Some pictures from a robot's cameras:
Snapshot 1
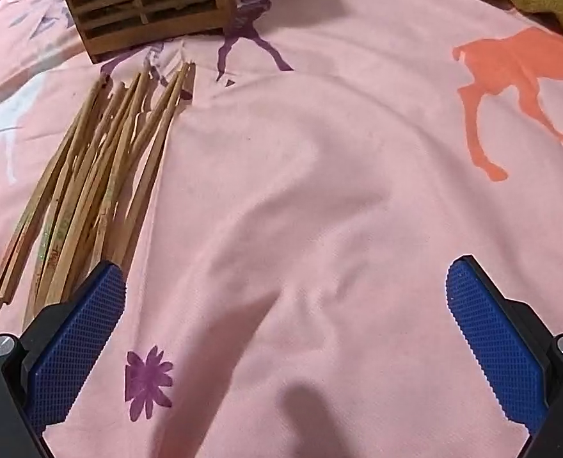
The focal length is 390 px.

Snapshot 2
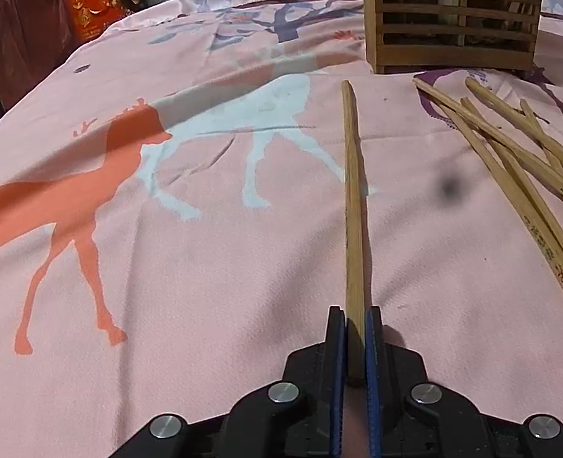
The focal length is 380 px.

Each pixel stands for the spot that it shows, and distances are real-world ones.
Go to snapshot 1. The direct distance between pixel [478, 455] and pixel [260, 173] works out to 6.9 in.
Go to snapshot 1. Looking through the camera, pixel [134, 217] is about 8.3 in away.
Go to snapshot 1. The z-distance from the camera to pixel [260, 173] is 8.3 in.
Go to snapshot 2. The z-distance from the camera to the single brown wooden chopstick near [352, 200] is 6.7 in.
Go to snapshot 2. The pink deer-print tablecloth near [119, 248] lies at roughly 6.6 in from the camera.
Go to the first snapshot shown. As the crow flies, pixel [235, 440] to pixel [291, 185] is 5.0 in.
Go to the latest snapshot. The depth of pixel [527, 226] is 5.7 in.
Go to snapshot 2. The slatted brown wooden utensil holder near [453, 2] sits 9.1 in from the camera.
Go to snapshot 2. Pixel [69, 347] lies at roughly 5.2 in from the camera.
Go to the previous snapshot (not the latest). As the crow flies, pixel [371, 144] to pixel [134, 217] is 5.4 in.
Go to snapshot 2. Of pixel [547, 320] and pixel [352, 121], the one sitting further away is pixel [352, 121].
